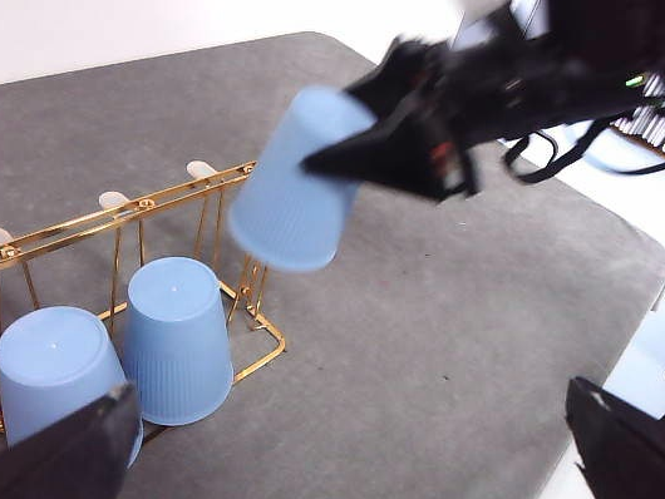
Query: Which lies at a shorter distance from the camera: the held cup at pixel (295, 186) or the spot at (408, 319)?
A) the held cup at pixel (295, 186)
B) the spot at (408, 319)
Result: A
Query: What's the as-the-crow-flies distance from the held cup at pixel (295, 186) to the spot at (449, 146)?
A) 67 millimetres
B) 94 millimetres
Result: B
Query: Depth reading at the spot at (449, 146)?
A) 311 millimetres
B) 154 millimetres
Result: A
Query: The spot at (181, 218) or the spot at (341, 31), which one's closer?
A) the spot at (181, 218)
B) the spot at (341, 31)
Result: A
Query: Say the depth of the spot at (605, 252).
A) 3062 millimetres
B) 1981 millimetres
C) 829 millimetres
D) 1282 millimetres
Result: C
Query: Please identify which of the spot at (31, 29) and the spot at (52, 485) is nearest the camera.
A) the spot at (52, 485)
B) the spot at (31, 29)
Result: A
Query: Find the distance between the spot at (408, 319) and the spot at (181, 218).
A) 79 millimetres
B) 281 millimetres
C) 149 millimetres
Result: B
